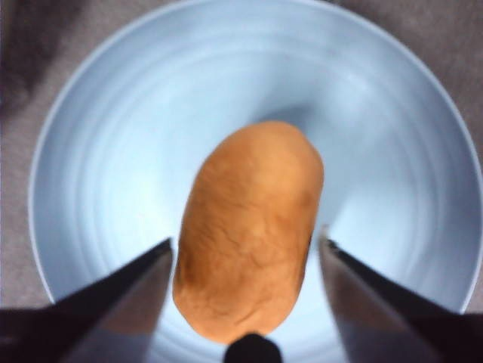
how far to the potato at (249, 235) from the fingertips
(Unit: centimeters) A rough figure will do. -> 2 centimeters
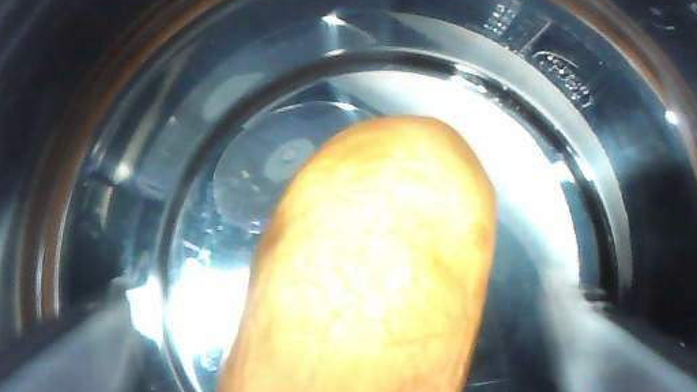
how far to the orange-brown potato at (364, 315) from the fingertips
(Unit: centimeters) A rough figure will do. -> 2 centimeters
